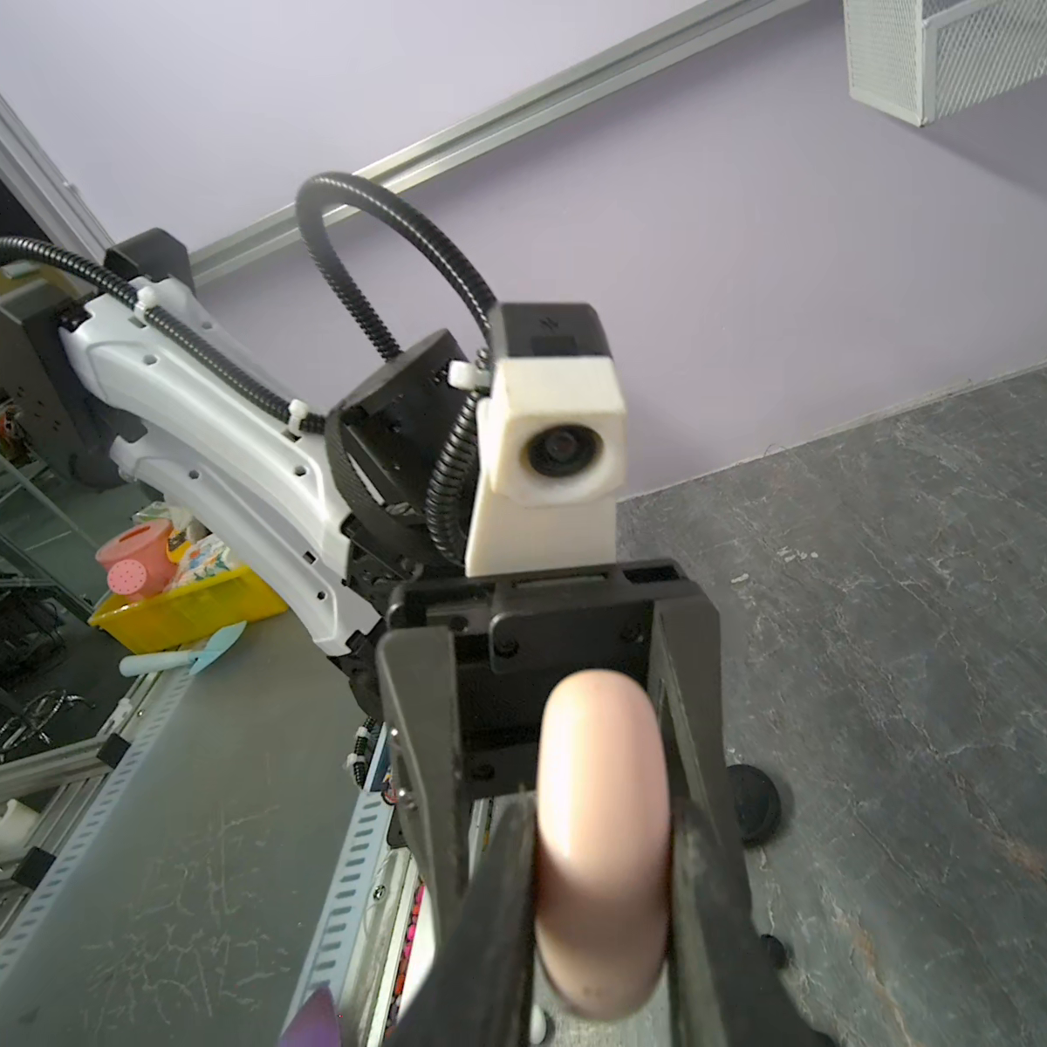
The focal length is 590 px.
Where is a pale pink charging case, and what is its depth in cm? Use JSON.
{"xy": [597, 725], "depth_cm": 9.2}
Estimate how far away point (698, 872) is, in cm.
7.6
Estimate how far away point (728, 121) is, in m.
0.539
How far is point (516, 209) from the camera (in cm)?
57.8
